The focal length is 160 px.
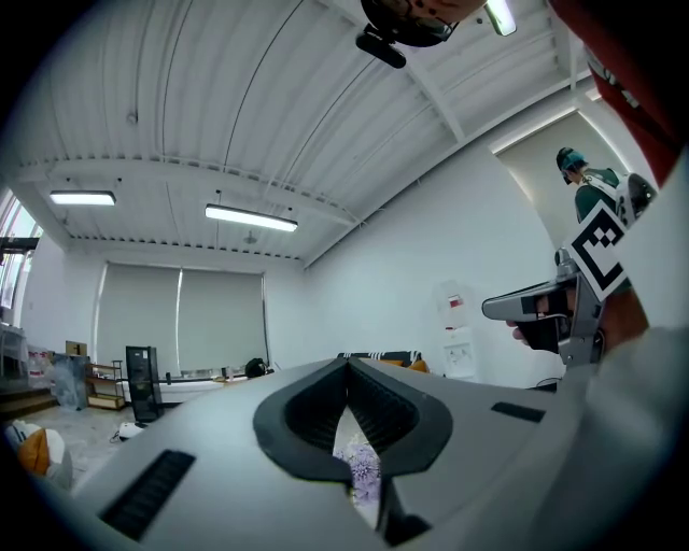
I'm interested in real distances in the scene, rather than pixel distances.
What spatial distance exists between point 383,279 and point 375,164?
146.2 centimetres

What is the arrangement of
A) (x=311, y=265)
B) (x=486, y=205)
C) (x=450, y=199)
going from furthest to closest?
(x=311, y=265) → (x=450, y=199) → (x=486, y=205)

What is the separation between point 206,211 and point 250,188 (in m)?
0.527

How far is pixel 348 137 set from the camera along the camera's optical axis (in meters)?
1.314

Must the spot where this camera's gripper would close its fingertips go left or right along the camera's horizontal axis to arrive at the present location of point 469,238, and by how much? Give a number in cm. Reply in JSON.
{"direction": "right", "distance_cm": 126.9}

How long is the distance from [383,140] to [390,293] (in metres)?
1.796

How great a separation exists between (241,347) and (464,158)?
4291 mm

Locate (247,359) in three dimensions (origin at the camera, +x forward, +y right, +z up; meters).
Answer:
(2.450, -1.750, -1.490)

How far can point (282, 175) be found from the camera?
1635mm

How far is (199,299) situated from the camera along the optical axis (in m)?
2.205

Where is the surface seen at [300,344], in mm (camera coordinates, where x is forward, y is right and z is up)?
(3056, -897, -1377)

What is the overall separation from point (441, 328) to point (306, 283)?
2.816 m

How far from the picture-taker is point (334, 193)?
2.030 metres

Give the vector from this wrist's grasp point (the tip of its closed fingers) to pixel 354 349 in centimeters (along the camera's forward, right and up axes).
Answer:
(235.1, 13.3, -111.1)

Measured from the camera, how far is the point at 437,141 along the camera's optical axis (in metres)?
1.362

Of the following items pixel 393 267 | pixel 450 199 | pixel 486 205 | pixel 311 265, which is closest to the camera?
pixel 486 205

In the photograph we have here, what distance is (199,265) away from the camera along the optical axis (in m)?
2.275

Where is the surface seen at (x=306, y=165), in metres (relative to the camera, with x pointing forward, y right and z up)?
(1.565, -0.434, 1.222)

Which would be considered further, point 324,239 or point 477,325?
point 324,239

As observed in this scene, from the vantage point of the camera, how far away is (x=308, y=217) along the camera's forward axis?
2397mm

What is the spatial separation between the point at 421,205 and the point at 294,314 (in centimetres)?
291.9

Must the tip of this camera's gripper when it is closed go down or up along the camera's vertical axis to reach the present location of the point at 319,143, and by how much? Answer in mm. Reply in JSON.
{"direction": "up", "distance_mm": 1371}

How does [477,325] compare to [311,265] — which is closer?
[477,325]

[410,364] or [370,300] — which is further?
[370,300]

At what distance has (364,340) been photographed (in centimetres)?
234.8

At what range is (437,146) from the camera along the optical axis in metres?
1.427

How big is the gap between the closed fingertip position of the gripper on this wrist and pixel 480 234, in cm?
188.5
